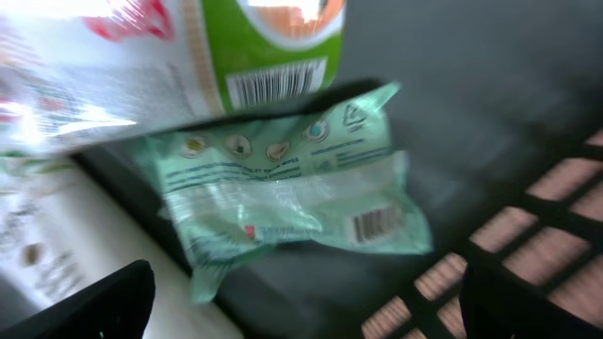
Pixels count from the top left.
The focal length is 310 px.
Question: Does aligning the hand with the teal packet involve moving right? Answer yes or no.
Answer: No.

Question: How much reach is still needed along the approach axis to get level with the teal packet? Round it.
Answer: 2 inches.

